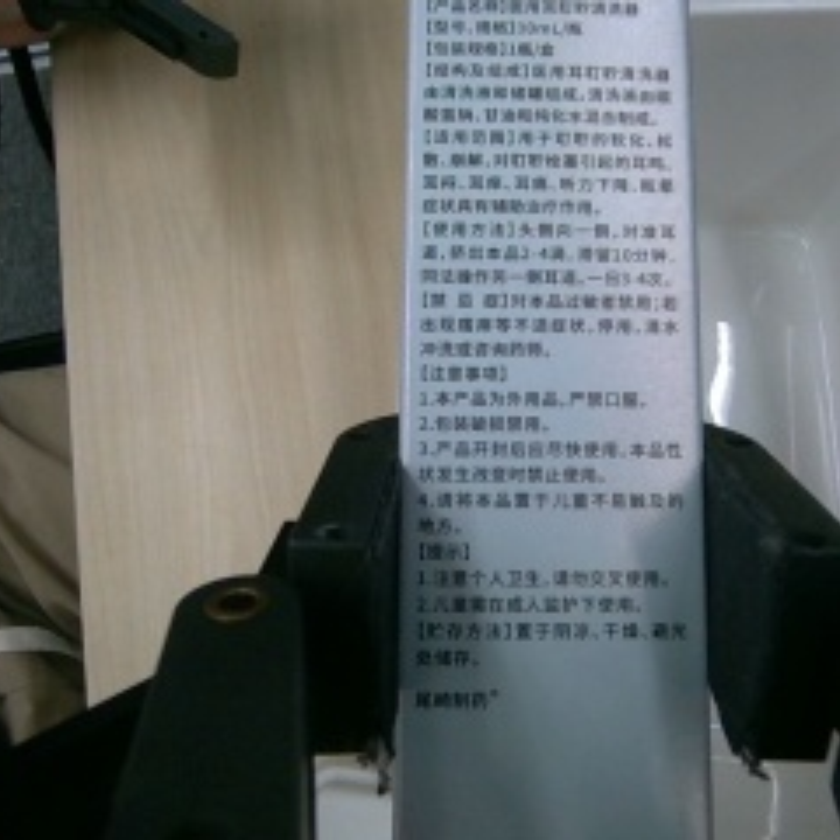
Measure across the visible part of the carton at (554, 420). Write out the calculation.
True span ≈ 3.5 cm
Endpoints: (400, 420), (701, 420)
Span in the image = 701 - 400 = 301 px
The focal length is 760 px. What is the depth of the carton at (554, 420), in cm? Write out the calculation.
Depth = focal length · true span / span in the image = 760 · 3.5 / 301 = 8.8 cm
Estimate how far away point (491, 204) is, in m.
0.092
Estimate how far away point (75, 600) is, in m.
0.416
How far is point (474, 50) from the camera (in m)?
0.094
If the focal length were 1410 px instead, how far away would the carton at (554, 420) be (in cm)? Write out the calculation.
Depth = focal length · true span / span in the image = 1410 · 3.5 / 301 = 16.4 cm
